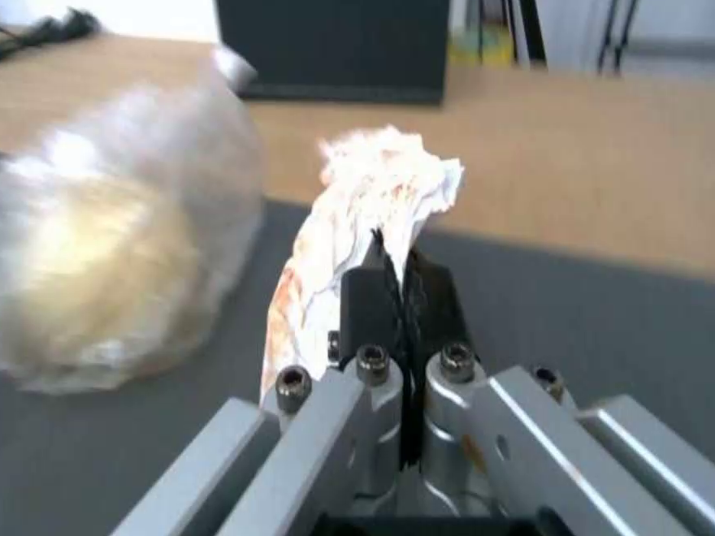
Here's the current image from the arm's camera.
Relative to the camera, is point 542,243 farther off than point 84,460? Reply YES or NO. YES
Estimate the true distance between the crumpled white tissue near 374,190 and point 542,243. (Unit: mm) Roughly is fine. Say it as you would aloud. one hundred twenty-eight millimetres
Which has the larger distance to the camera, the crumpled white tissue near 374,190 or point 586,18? point 586,18
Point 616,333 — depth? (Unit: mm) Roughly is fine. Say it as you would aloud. one hundred seventy-seven millimetres
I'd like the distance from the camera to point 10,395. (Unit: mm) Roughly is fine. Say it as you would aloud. one hundred fifty-four millimetres
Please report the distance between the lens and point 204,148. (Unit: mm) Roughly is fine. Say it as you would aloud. one hundred sixty-two millimetres
